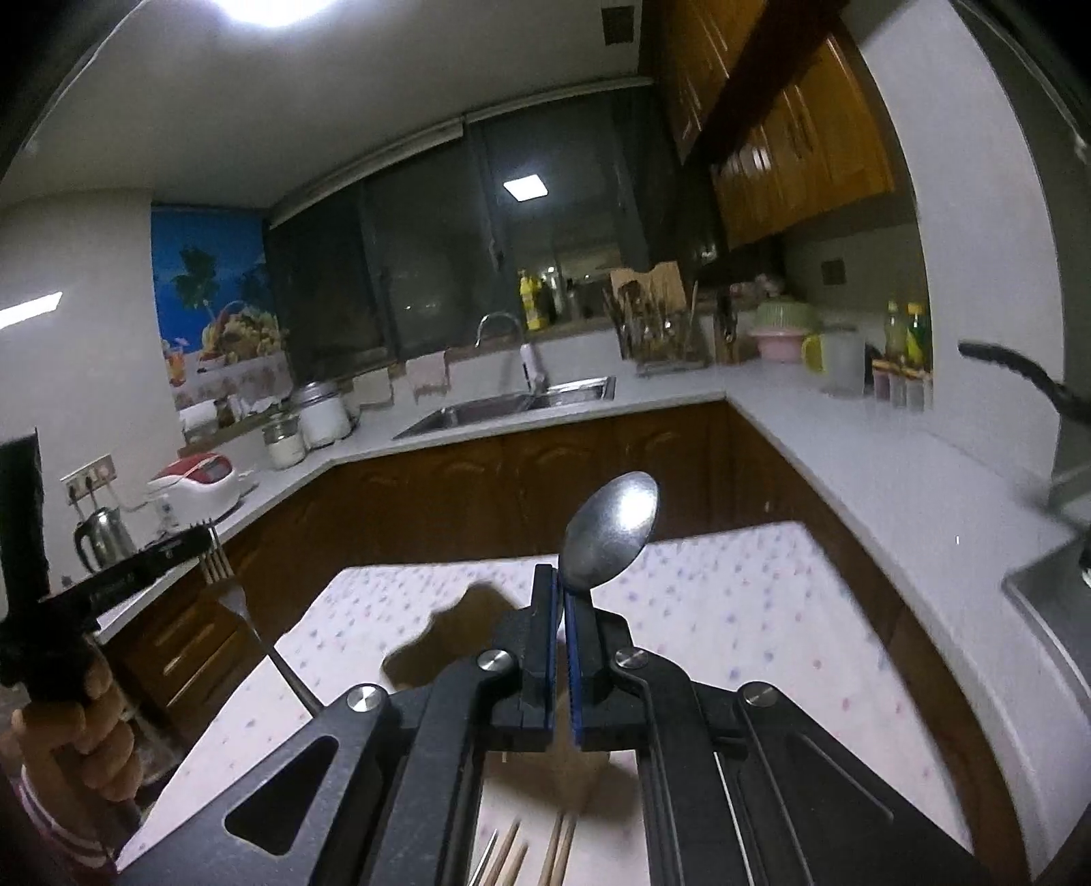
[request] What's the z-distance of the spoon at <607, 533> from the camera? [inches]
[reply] ~4.2 in
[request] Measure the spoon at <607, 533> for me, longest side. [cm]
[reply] ~3.6 cm
